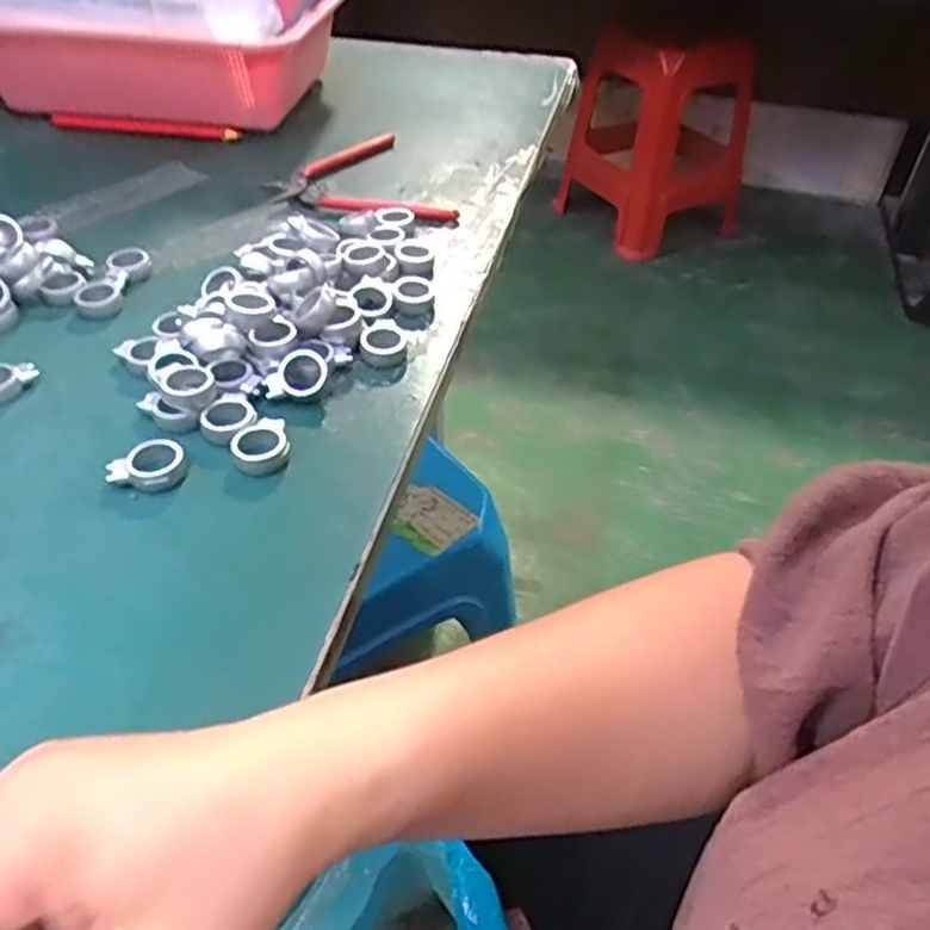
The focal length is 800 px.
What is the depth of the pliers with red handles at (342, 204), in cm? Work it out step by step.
Edge pixels: (264, 189), (456, 210)
Real size ~ 14.2 cm
Size in the image = sqrt((456 - 264)**2 + (210 - 189)**2) = 193 px
Distance from the camera = focal length * real size / size in the image = 800 * 14.2 / 193 = 58.9 cm
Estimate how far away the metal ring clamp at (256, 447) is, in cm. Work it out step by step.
Edge pixels: (229, 446), (290, 446)
Real size ~ 2.9 cm
Size in the image = 290 - 229 = 61 px
Distance from the camera = focal length * real size / size in the image = 800 * 2.9 / 61 = 38.0 cm
